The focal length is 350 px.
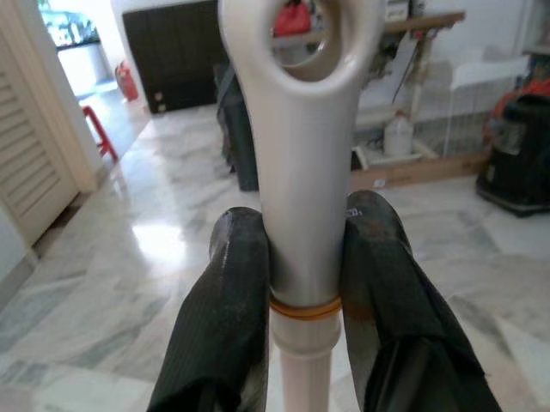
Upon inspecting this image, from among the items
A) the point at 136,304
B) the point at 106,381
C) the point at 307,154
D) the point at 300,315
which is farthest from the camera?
the point at 136,304

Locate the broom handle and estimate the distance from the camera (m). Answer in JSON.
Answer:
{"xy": [301, 197], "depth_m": 0.074}

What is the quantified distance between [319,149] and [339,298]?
43 millimetres

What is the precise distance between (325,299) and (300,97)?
0.054 metres

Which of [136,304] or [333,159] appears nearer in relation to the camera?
[333,159]

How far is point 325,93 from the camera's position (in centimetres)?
6.1

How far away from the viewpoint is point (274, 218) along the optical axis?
0.081 metres

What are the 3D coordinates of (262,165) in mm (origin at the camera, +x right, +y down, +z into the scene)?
(-3, -9, 77)

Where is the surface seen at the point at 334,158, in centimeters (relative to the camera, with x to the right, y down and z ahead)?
(1.2, -1.0, 7.3)

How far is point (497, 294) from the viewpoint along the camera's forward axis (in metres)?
1.003

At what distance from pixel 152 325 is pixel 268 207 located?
113.6 centimetres

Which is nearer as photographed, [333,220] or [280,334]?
[333,220]

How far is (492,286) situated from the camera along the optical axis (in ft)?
3.387

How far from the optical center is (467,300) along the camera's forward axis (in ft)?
3.279

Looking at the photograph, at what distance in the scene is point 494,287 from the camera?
40.48 inches

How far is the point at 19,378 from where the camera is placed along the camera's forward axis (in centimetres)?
97.9

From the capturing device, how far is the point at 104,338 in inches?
41.83

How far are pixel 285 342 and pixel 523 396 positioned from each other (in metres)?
0.962
